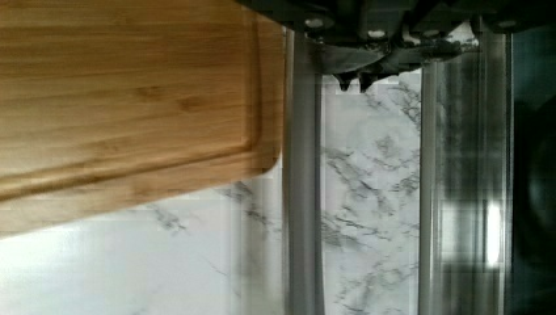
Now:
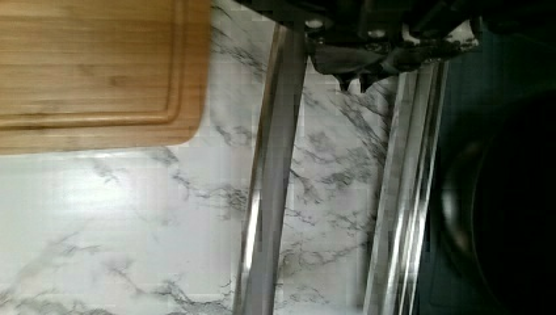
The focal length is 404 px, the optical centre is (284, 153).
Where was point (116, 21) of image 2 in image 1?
[177, 26]
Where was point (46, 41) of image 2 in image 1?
[92, 59]
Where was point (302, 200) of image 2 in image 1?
[377, 214]
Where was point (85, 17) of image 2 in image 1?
[139, 23]
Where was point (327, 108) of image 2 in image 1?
[389, 108]
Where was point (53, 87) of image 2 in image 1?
[108, 121]
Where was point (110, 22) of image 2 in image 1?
[171, 28]
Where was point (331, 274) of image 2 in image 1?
[410, 290]
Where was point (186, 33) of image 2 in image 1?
[258, 36]
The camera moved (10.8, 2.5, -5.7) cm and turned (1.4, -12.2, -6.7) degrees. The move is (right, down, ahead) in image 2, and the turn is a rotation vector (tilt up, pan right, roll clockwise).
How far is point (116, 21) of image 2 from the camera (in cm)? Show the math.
In image 1: (177, 26)
Lens distortion: small
Without the rotation = (177, 26) rotated by (-1.4, 12.2, 6.7) degrees = (280, 34)
Shift in x = 280 − 116 = 164 px
Pixels from centre = 280 − 284 = -4 px
Depth = (focal length × move right − pixels from centre × move ahead) / shift = (404 × 10.8 − (-4) × (-5.7)) / 164 = (4363.2 − 22.8) / 164 = 4340.4 / 164 = 26.5 cm
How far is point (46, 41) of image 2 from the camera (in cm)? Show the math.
In image 1: (92, 59)
Lens distortion: small
Without the rotation = (92, 59) rotated by (-1.4, 12.2, 6.7) degrees = (200, 60)
Shift in x = 200 − 46 = 154 px
Pixels from centre = 200 − 284 = -84 px
Depth = (focal length × move right − pixels from centre × move ahead) / shift = (404 × 10.8 − (-84) × (-5.7)) / 154 = (4363.2 − 478.8) / 154 = 3884.4 / 154 = 25.2 cm
